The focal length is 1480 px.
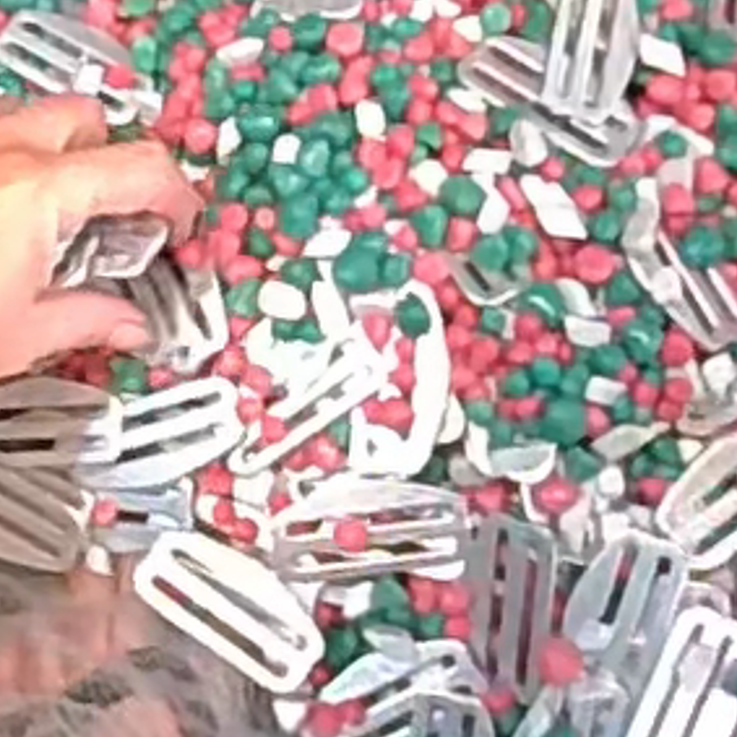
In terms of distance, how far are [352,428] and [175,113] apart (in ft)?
0.395

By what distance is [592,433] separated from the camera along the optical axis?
1.470 ft

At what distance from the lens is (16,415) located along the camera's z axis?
492 millimetres

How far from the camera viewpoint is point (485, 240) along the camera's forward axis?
1.479ft

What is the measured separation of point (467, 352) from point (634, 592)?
3.40 inches

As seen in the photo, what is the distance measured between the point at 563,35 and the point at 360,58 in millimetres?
65

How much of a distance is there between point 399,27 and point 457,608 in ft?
0.609

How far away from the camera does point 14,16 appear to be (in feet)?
1.645

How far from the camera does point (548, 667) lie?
46.3 cm

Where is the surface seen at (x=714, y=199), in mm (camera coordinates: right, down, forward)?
(107, -53, 465)

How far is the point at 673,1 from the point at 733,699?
217 mm

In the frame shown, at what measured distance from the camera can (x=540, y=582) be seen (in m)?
0.459

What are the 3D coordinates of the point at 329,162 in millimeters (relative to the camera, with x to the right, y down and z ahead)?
(-12, -64, 456)

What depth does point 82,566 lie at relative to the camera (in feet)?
1.574

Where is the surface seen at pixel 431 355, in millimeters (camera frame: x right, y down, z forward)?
(19, -4, 450)

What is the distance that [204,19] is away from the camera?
0.488m

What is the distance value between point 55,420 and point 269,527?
0.080 m

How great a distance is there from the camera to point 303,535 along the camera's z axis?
1.534 ft
